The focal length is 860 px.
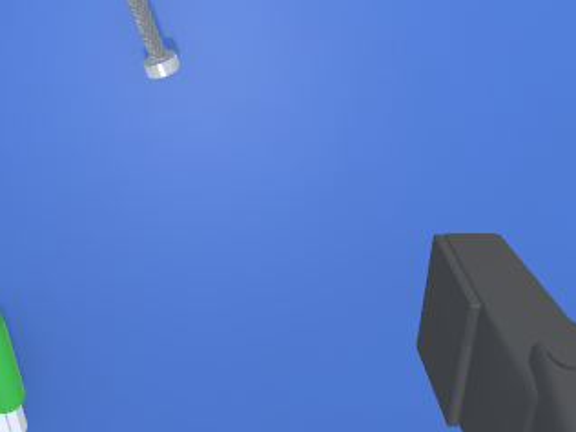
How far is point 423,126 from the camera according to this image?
0.846ft

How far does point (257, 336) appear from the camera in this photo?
0.293 meters

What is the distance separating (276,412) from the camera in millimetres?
312

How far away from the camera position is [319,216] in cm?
27.1

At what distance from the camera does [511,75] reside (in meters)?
0.252

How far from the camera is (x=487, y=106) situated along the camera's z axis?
257 mm

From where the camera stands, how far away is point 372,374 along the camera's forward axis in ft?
1.005

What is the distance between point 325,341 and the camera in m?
0.297

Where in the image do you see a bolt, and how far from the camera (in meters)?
(152, 39), 0.227 meters
